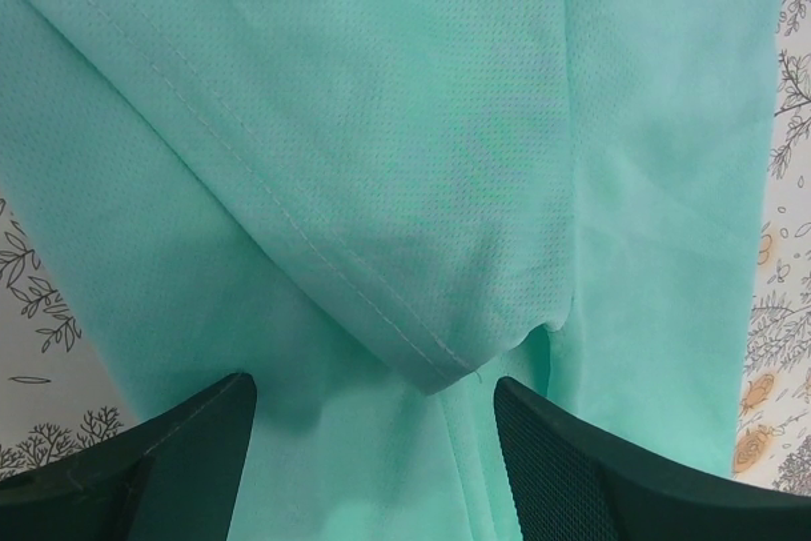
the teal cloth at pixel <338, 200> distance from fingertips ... 53 mm
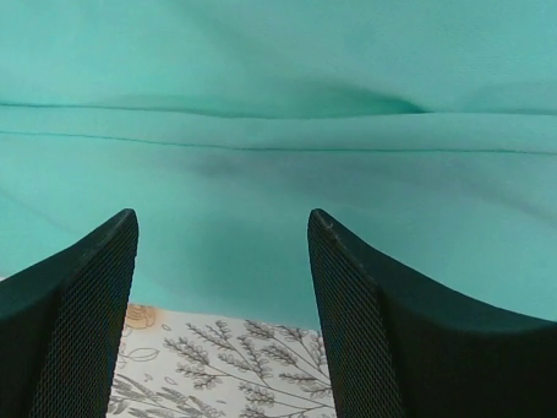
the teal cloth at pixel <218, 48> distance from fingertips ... 67 mm
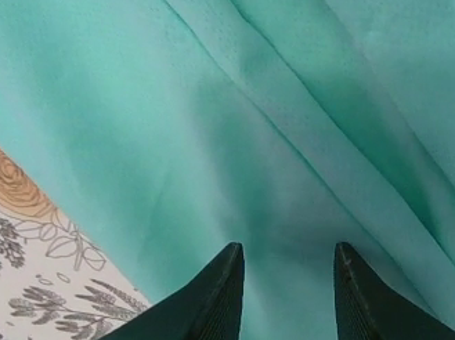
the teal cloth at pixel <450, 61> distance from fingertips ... 66 mm
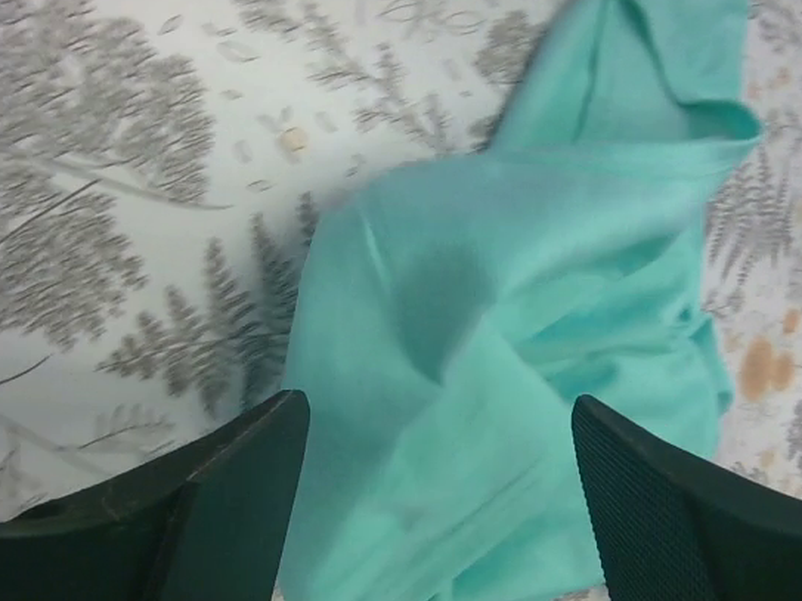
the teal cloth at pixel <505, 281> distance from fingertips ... 62 mm
